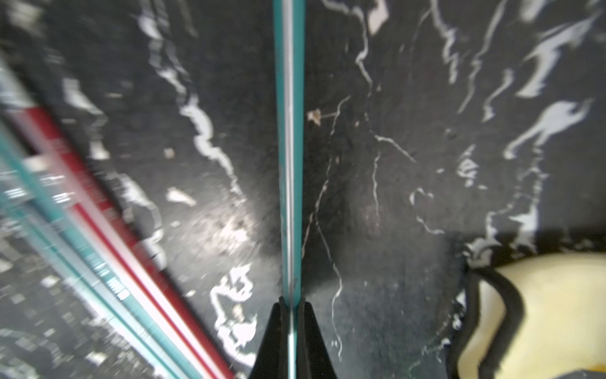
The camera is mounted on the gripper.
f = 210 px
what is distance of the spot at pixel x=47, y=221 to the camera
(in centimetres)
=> Roughly 8.8 centimetres.
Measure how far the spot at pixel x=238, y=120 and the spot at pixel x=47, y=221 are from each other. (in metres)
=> Roughly 0.091 metres.
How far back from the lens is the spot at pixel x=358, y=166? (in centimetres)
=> Roughly 7.7 centimetres.
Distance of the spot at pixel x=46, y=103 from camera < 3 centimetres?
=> Nope.
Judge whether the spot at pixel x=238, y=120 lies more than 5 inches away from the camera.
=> Nope.
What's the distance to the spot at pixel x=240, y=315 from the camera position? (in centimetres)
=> Roughly 11.3 centimetres.
